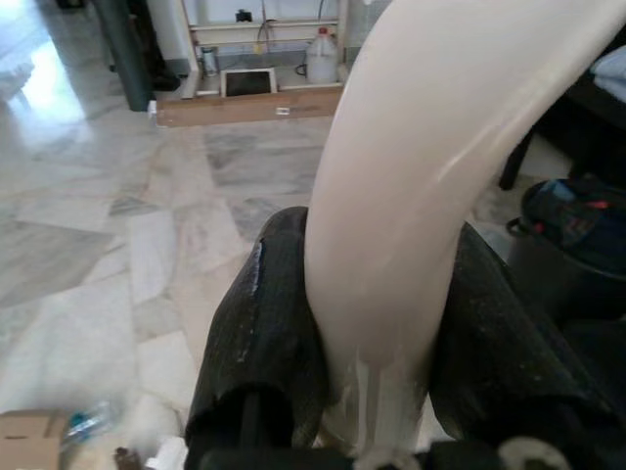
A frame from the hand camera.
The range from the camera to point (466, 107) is 8 cm.
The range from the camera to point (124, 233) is 115 cm.
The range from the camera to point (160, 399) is 79 cm.
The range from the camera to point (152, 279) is 101 cm.
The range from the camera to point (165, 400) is 79 cm.
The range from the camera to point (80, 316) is 94 cm.
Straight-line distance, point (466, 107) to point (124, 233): 121 cm.
